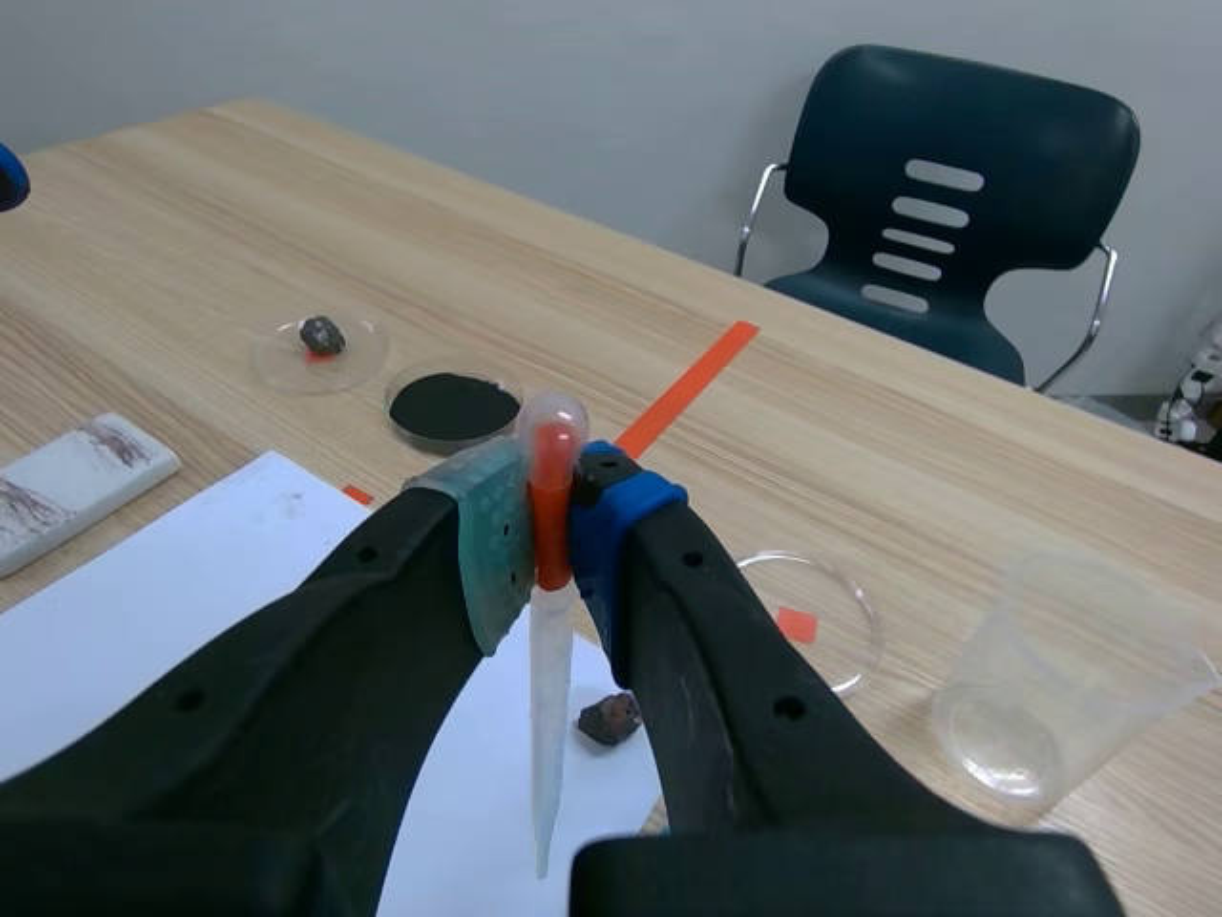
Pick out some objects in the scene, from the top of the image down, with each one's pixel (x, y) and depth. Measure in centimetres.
1. dark green chair: [930, 178]; 108.6 cm
2. dark rock: [321, 337]; 50.5 cm
3. clear petri dish: [279, 356]; 51.3 cm
4. red tape strip: [682, 392]; 53.0 cm
5. clear petri dish: [440, 405]; 48.8 cm
6. clear petri dish: [823, 614]; 40.1 cm
7. red tape strip: [797, 625]; 39.4 cm
8. white paper sheet: [86, 644]; 34.4 cm
9. clear plastic cup: [1074, 658]; 33.1 cm
10. dark rock: [611, 721]; 32.5 cm

